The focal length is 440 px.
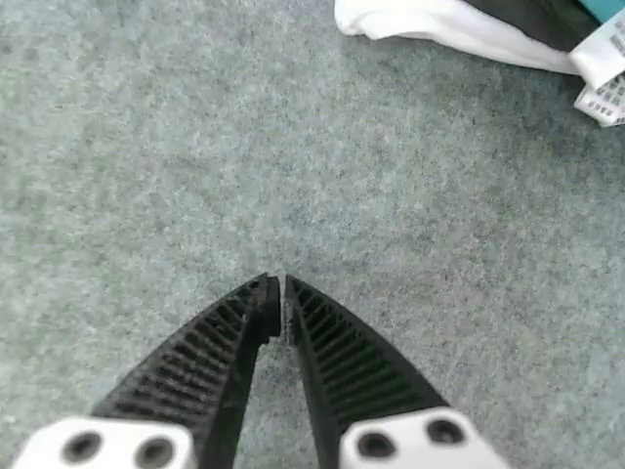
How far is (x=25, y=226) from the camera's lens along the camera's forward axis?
0.12 metres

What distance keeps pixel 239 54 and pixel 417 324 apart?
9.9 cm

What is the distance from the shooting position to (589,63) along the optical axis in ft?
0.39

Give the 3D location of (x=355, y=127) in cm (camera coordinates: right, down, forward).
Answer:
(1.5, -3.2, 13.8)

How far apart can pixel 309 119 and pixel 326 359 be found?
0.239 ft

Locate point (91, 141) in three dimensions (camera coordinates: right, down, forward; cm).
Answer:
(-6.0, -2.5, 12.5)

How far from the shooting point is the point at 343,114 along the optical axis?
0.14m

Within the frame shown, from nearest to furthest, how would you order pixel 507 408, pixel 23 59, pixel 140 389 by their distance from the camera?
pixel 140 389, pixel 23 59, pixel 507 408

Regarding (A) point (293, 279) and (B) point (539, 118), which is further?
(B) point (539, 118)

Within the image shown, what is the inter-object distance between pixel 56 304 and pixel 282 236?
65 millimetres

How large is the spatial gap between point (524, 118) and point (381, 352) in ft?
0.32

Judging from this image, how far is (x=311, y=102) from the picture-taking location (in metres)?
0.14

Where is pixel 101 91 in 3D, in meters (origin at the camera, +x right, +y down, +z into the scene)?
(-0.058, -0.039, 0.126)

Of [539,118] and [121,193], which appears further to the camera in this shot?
[539,118]

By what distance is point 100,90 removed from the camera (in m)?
0.13

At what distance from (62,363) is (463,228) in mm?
124

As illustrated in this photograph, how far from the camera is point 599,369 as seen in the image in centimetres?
15.0

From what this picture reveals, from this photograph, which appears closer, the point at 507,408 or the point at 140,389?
the point at 140,389

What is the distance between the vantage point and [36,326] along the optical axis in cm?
12.1

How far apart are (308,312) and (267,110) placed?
6.1cm

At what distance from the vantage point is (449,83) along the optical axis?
143 mm

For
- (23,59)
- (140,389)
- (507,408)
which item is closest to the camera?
(140,389)

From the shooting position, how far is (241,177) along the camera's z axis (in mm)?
131
